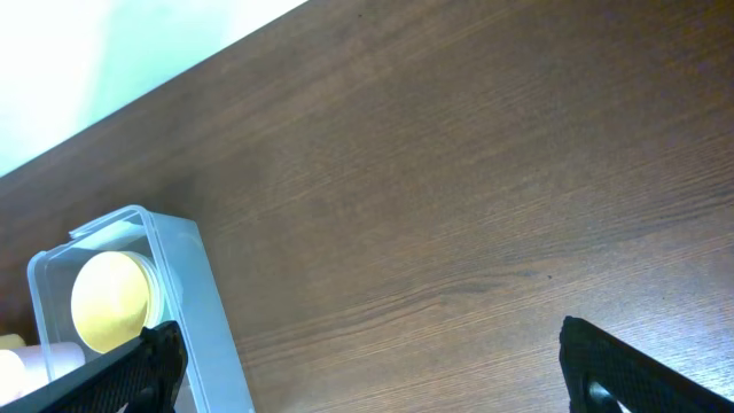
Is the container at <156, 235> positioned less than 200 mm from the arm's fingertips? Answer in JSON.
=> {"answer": false}
